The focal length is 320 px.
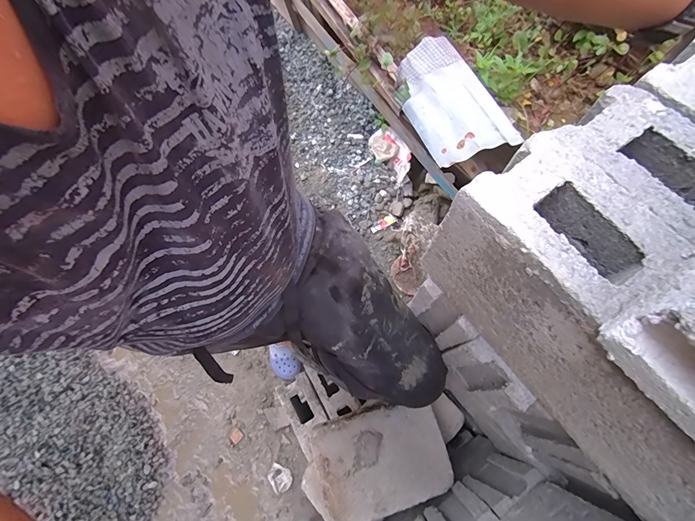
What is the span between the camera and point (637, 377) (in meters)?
0.201

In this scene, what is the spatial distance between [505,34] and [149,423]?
7.166 feet

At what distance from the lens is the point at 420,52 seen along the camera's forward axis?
3.449ft

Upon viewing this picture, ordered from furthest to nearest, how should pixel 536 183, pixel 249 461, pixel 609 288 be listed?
pixel 249 461, pixel 536 183, pixel 609 288

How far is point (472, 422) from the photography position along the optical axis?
2.889 ft

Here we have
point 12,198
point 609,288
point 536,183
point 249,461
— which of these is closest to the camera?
point 12,198

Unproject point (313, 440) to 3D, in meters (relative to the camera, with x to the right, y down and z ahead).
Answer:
(-0.072, 0.386, 0.696)

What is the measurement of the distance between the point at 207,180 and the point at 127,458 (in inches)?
55.65

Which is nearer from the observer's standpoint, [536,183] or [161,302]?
[536,183]

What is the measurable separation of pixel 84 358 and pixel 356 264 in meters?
1.388

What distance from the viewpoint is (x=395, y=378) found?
51.9 cm

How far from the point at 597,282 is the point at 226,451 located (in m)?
1.394

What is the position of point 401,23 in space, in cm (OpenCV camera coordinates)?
(22.8, -99.6, 136.3)

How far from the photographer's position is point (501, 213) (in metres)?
0.252

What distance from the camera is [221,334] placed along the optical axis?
39.2 centimetres

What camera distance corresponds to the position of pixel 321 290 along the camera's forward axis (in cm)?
51.8

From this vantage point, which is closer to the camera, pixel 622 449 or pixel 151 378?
pixel 622 449

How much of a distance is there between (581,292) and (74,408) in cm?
160.7

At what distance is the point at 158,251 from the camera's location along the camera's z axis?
26.4 cm

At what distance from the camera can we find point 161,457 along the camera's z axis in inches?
48.12

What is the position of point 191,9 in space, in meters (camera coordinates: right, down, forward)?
(-0.077, -0.124, 0.161)

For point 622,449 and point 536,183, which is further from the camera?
point 622,449

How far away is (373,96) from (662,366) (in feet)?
4.701
